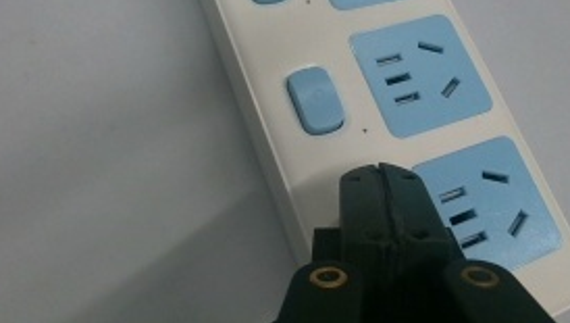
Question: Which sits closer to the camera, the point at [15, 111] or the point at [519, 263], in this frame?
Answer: the point at [519, 263]

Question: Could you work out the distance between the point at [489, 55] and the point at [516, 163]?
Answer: about 6.5 cm

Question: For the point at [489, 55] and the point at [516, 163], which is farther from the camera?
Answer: the point at [489, 55]

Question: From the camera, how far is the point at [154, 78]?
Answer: about 15.2 cm

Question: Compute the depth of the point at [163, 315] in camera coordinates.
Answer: about 12.9 cm

